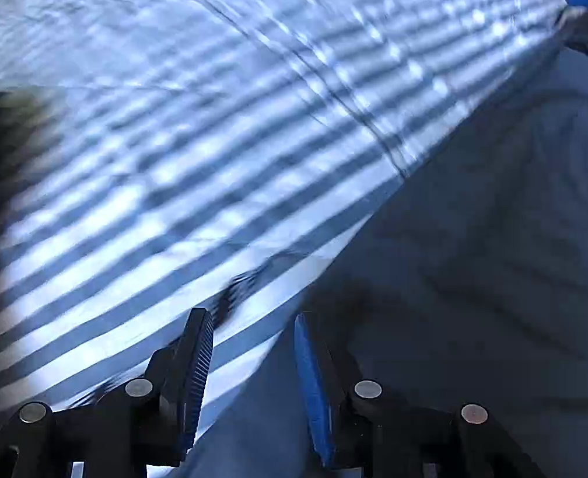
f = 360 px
The spot at (164, 470) appears at a camera distance of 14.0 cm.
From the lens, the spot at (313, 121) is about 21.0 cm away.
Along the camera's viewing axis, the spot at (346, 24) is 24.5 cm out.
